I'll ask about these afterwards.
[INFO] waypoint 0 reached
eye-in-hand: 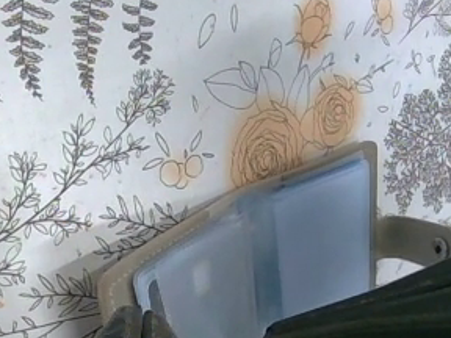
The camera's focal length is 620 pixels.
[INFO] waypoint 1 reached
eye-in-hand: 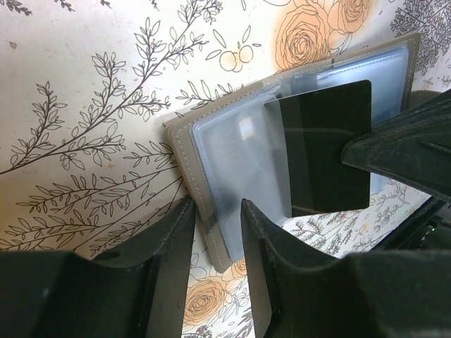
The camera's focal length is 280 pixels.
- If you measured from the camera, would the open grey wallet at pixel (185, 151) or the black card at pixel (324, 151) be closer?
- the open grey wallet
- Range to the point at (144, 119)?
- 0.122 metres
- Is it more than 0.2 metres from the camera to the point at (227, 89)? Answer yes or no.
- no
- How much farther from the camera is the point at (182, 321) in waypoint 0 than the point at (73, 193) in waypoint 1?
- 0.080 metres
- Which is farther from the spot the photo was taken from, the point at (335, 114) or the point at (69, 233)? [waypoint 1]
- the point at (335, 114)
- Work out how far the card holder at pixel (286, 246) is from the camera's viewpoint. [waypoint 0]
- 0.243 metres
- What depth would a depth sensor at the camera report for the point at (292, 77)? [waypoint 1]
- 0.149 metres
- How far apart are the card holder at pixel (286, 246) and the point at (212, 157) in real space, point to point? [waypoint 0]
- 0.048 metres
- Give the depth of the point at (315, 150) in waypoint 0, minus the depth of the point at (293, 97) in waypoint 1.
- 0.119 metres
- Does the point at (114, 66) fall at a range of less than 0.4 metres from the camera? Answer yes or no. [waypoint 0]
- yes
